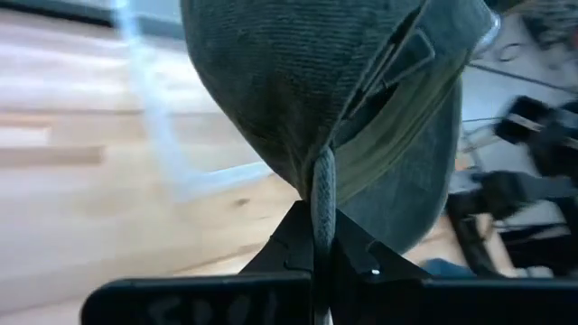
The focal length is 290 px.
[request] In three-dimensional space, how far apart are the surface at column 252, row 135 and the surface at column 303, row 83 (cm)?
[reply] Around 3.0 cm.
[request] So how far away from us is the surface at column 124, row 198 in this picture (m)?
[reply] Around 0.368 m.
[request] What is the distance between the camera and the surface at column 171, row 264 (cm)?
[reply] Around 37.3 cm.
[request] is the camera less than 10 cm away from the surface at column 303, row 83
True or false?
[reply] True.
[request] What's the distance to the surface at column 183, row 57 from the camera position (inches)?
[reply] Around 19.2 in.
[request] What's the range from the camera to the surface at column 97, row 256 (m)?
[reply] Around 0.332 m.
